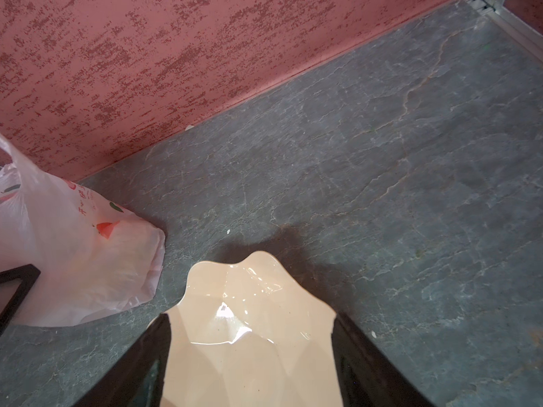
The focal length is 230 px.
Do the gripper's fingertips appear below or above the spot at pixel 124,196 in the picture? below
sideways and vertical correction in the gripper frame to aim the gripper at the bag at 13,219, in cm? 24.7 cm to the left; 4.2 cm down
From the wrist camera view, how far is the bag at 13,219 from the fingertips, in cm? 29.2 cm
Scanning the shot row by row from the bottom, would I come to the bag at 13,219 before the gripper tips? no
